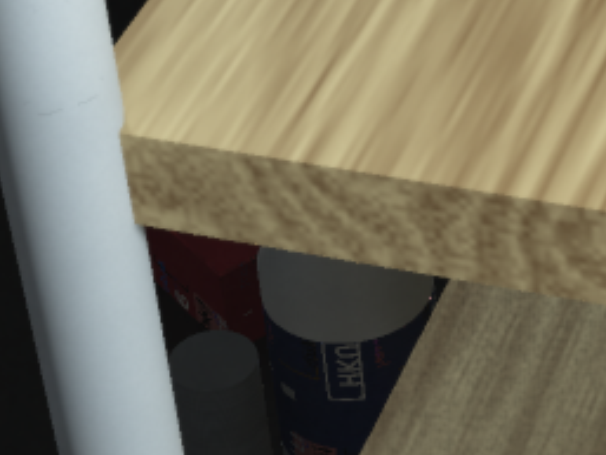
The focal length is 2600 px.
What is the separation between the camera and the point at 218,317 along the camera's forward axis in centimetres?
77.6

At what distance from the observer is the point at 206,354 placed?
679mm

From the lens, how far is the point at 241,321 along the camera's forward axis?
2.544 ft

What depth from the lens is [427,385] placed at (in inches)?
20.64

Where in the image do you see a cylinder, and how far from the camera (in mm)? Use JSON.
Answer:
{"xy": [227, 449], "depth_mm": 681}

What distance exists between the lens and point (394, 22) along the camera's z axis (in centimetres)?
37.1

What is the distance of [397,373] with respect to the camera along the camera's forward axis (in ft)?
2.267

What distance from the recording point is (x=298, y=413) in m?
0.704

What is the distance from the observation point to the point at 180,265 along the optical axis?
2.573ft

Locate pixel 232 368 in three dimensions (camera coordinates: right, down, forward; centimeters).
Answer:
(-1.8, 3.7, 67.4)
